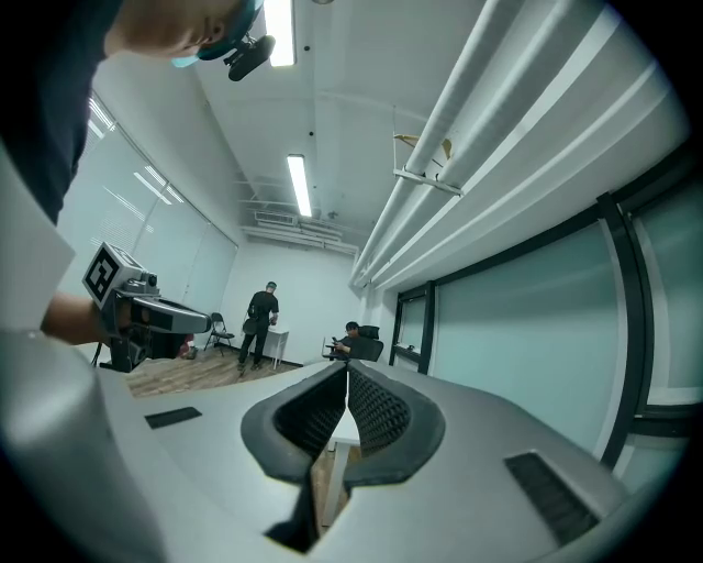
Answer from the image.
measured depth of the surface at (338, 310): 364cm
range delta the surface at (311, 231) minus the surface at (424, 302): 152cm
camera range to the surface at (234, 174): 259cm
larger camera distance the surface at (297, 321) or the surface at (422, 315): The surface at (297, 321)
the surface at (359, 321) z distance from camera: 324cm
